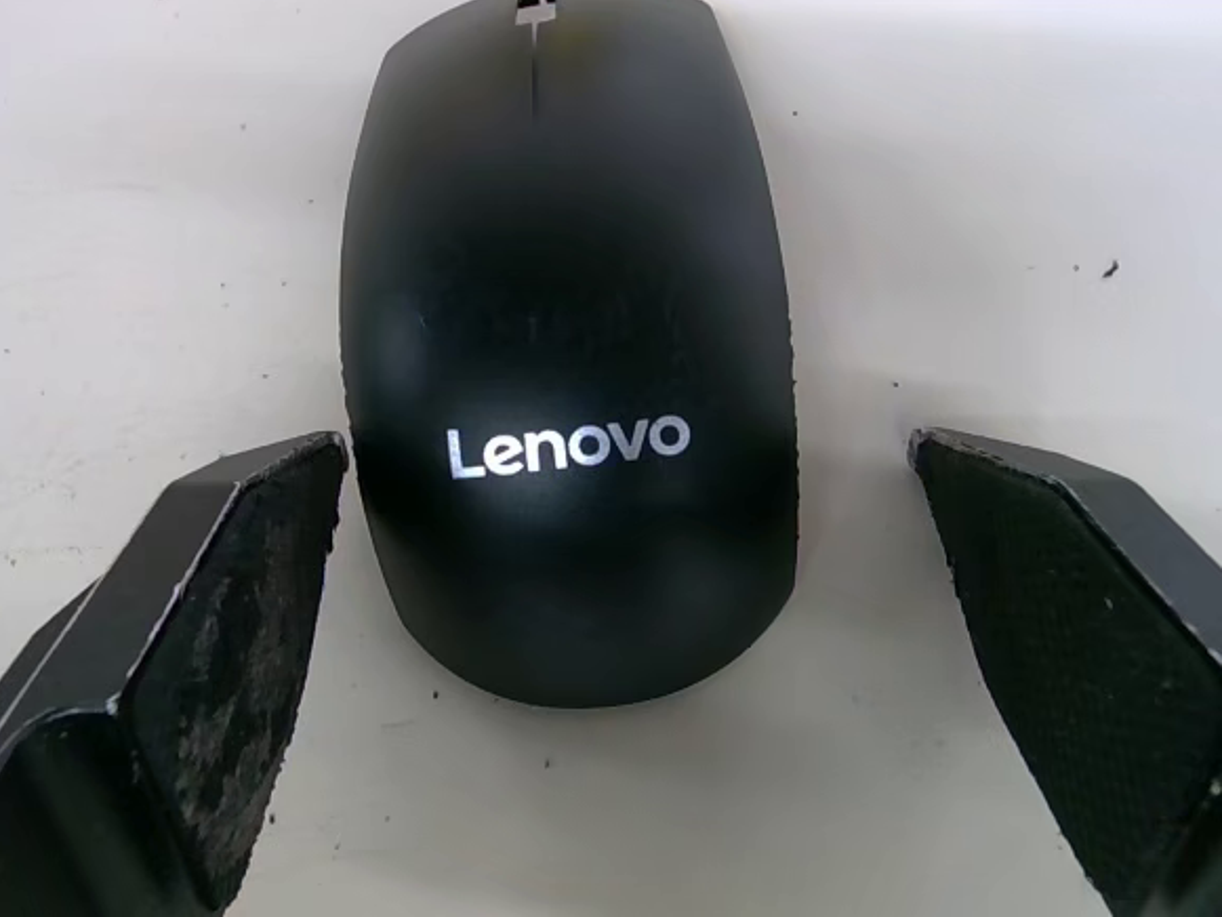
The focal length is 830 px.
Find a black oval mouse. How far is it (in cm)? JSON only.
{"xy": [564, 333], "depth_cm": 9.0}
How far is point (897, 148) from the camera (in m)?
0.114
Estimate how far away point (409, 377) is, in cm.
9.3
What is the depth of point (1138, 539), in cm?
6.7
